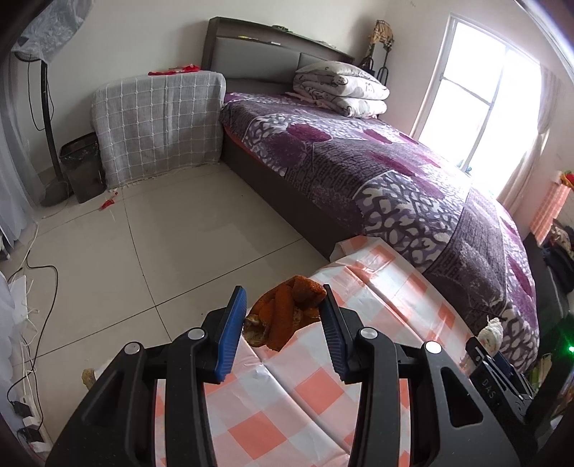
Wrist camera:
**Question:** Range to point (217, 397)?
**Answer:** 0.225 m.

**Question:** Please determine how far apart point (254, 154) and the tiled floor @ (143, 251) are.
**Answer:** 0.584 m.

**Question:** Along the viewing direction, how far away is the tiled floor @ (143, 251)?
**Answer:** 0.656 m.

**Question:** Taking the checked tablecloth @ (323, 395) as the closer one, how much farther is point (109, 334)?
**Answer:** 0.178 m.

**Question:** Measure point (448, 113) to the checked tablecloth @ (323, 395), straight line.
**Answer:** 2.708 m.

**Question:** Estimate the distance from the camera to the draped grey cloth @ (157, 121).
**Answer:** 0.794 m.

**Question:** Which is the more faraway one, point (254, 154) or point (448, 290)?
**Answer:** Point (254, 154).

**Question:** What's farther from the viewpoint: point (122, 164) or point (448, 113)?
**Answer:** Point (448, 113).

